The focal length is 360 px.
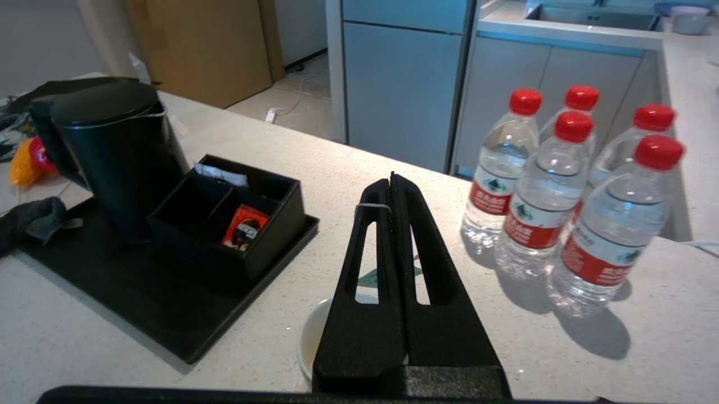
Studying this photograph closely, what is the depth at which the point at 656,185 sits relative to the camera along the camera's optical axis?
0.300m

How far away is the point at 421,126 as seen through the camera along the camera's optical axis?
1.704 m

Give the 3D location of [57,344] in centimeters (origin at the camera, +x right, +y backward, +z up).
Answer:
(-33.5, -39.8, -15.5)

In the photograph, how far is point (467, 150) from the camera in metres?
1.765

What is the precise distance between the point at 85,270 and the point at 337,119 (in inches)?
64.68

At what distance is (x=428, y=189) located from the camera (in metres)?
0.595

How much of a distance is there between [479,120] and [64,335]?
63.34 inches

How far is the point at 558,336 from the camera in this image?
0.382m

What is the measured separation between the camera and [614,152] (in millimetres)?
349

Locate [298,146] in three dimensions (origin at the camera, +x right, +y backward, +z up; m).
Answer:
(-0.120, -0.705, 0.114)

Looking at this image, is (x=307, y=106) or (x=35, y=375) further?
(x=307, y=106)

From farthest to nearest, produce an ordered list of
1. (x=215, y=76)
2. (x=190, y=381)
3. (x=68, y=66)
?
(x=215, y=76) → (x=68, y=66) → (x=190, y=381)

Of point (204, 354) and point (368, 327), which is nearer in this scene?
point (368, 327)

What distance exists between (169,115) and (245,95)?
2245mm

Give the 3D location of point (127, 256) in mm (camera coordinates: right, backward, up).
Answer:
(-316, -489, -70)

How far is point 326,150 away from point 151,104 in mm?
319

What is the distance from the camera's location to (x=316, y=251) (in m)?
0.494

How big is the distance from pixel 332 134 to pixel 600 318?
210.0cm

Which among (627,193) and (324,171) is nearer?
(627,193)

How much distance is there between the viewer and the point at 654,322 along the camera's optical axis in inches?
15.31

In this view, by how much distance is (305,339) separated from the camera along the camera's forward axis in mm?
295

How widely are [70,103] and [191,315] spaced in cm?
29.8

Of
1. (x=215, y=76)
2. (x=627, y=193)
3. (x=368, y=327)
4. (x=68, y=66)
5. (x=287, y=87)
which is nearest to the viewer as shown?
(x=368, y=327)
